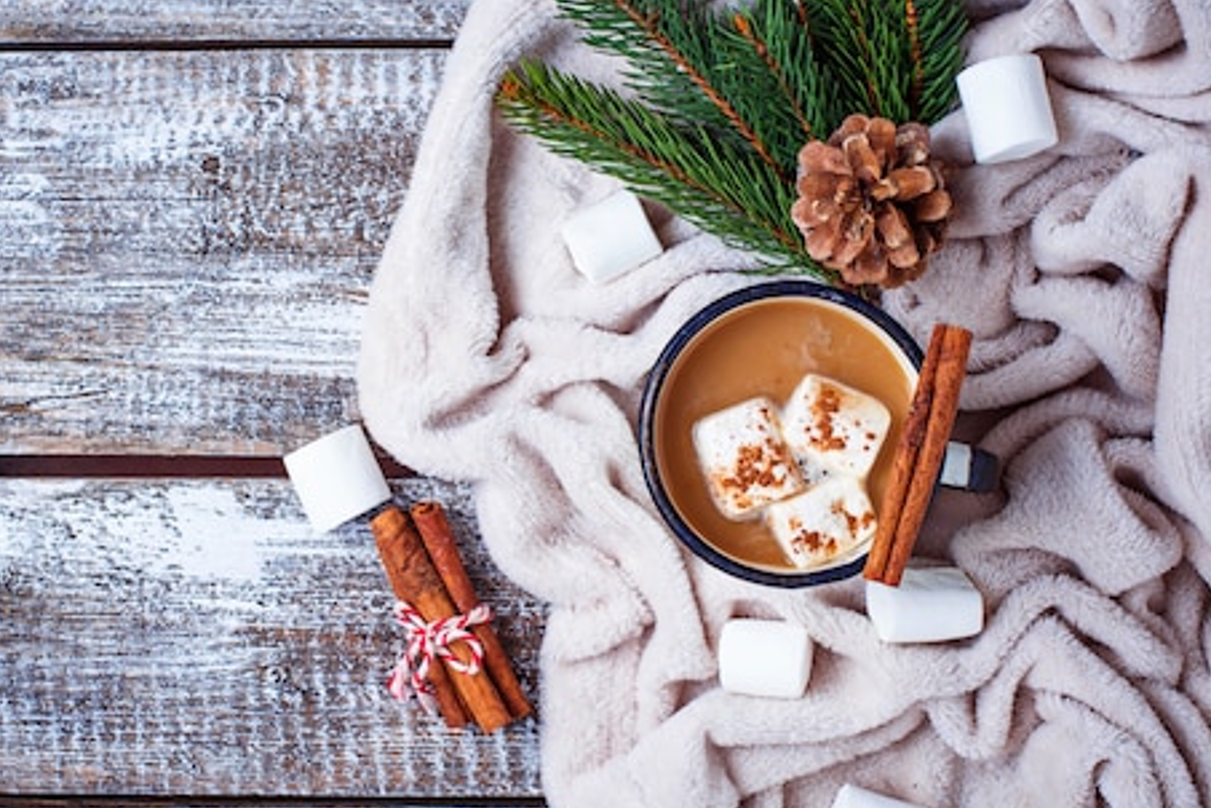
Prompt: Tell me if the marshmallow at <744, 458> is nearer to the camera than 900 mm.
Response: yes

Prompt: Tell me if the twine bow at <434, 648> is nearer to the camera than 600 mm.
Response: no

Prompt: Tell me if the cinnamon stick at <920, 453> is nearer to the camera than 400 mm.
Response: no

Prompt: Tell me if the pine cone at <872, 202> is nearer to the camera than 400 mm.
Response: no

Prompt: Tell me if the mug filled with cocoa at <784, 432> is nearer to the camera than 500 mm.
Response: no

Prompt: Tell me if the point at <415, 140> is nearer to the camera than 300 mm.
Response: no

